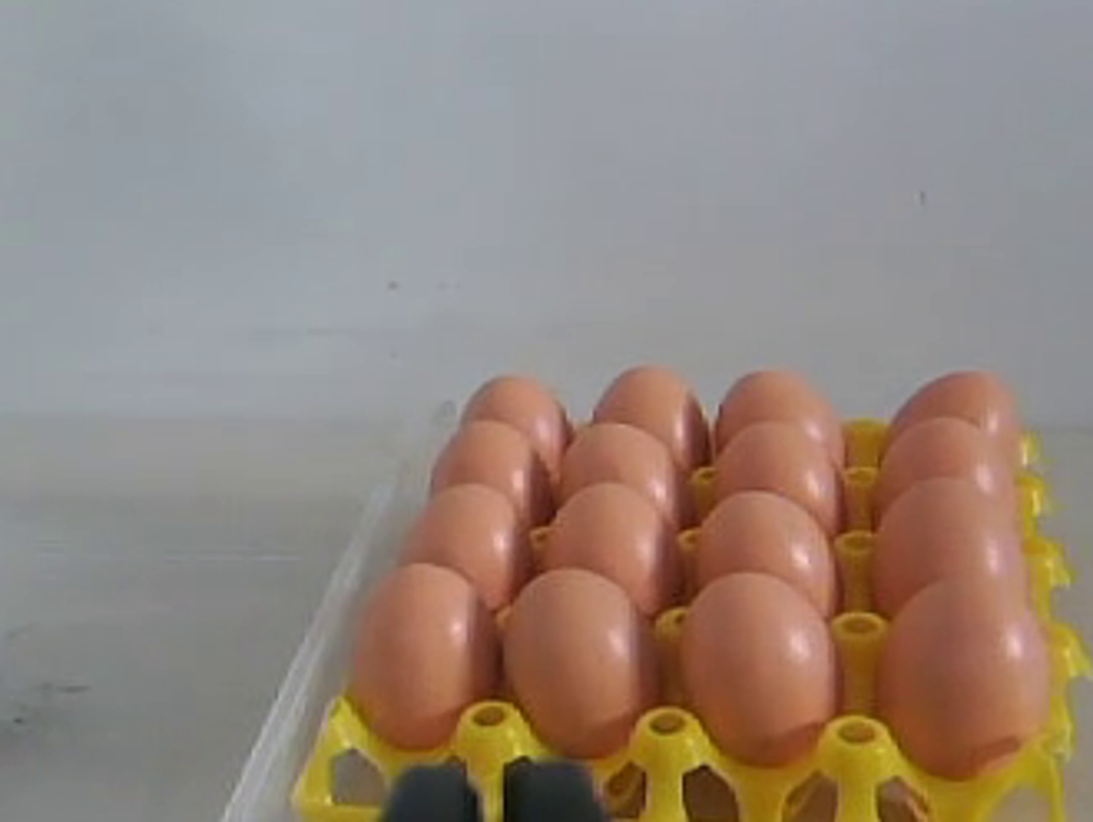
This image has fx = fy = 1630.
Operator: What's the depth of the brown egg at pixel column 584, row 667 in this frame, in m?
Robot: Looks like 0.424 m.
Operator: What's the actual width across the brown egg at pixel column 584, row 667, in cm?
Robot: About 3.9 cm, judging by the image.
